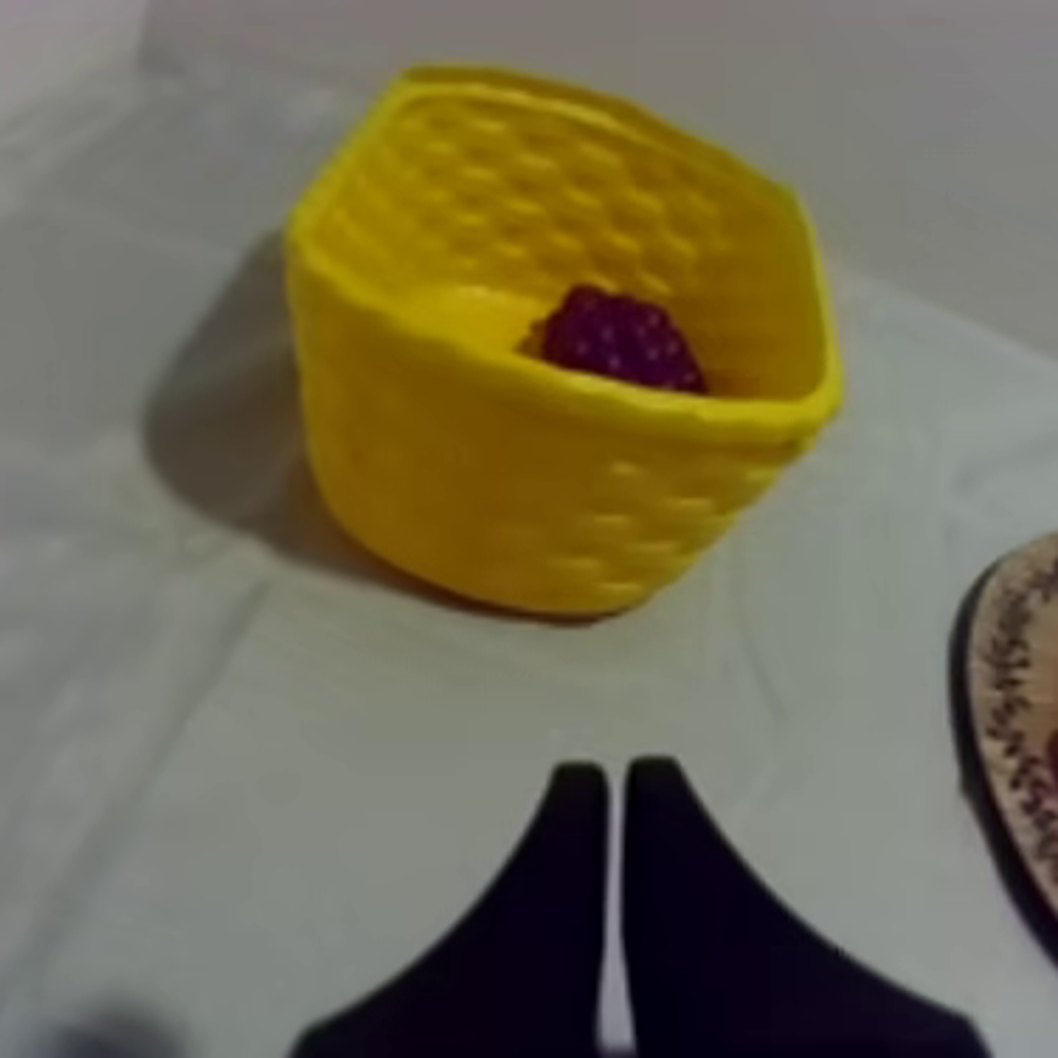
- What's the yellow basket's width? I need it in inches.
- Measured across, the yellow basket comes to 6.8 inches.
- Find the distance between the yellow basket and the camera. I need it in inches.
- The yellow basket has a depth from the camera of 12.9 inches.
